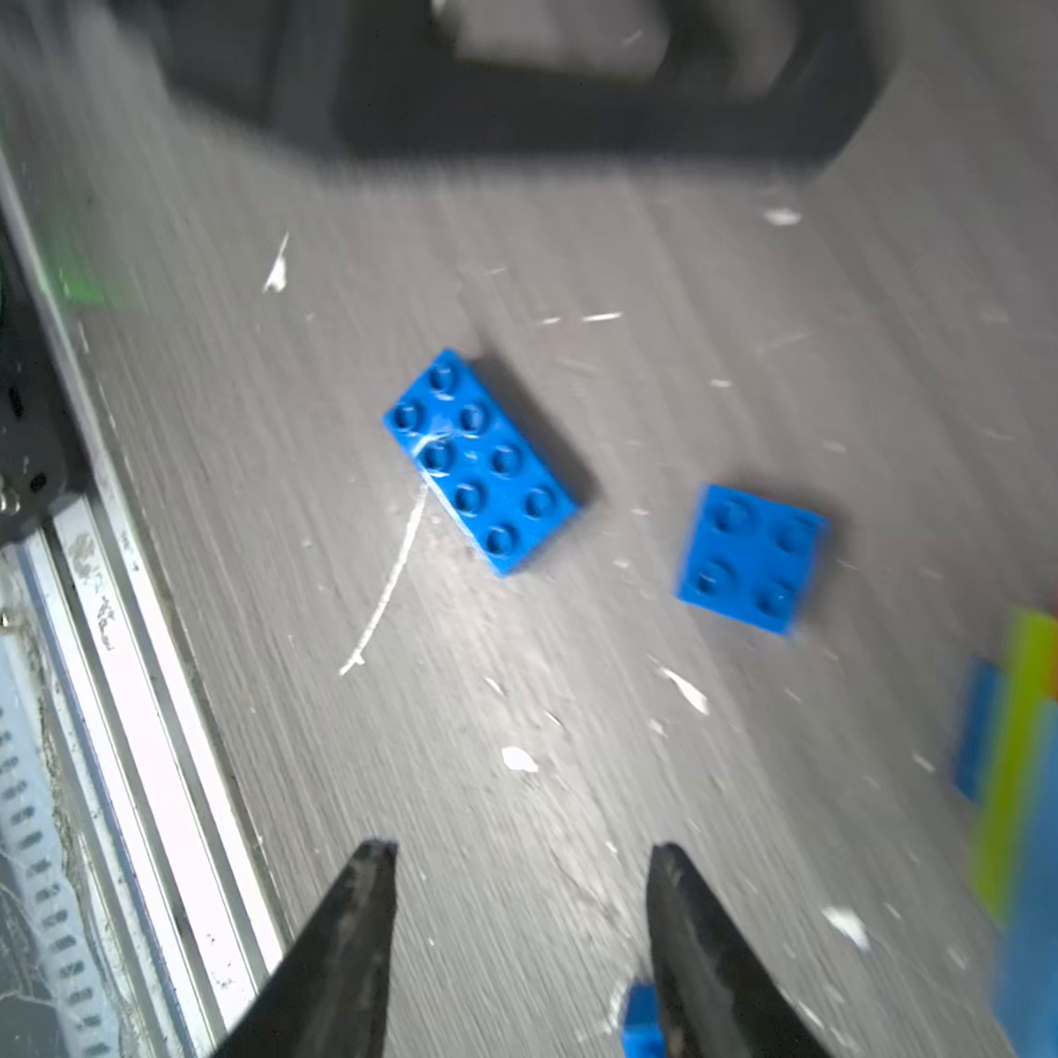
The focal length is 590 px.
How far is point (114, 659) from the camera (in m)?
0.253
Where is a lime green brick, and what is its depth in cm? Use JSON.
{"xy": [1037, 651], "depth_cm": 13.2}
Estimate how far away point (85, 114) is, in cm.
25.3
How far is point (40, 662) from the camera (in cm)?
26.5
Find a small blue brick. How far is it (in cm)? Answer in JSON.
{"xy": [502, 494], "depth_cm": 18.0}
